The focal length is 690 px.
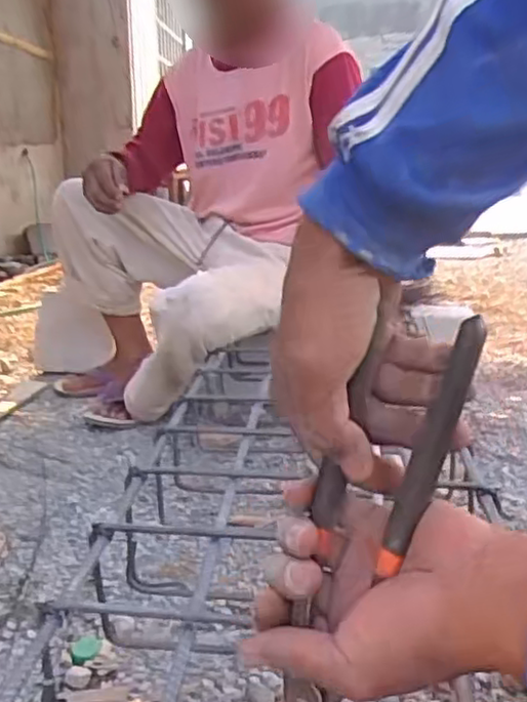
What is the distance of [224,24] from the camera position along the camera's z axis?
1117 millimetres

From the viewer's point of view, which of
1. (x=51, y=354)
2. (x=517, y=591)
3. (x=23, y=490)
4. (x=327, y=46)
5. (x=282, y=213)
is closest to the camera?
(x=517, y=591)

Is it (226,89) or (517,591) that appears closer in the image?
(517,591)

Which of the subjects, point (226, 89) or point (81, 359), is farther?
point (81, 359)

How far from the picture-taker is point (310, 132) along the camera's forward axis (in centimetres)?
131.7

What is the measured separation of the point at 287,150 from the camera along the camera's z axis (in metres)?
1.302

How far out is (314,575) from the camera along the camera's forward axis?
319 mm

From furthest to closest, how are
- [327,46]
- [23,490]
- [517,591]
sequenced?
[327,46], [23,490], [517,591]

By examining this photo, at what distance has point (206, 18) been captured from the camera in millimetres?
1084

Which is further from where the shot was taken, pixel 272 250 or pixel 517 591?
pixel 272 250

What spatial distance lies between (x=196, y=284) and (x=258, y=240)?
0.282 m

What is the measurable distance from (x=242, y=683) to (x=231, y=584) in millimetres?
175

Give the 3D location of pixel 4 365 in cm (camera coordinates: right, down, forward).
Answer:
(-64.3, 3.5, 169.3)

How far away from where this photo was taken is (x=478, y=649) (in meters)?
0.280

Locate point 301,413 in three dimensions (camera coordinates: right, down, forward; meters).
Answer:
(0.017, 0.028, 0.312)

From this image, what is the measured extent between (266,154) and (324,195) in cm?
102.3

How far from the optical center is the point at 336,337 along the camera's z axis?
305mm

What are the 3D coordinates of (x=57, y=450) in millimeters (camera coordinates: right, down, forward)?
(-366, 177, 1214)

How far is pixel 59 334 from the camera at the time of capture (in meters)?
1.570

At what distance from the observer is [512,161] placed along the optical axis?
1.035 feet

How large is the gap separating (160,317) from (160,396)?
8.75 inches

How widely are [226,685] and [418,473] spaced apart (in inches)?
17.21

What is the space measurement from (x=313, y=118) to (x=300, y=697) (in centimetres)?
115.4
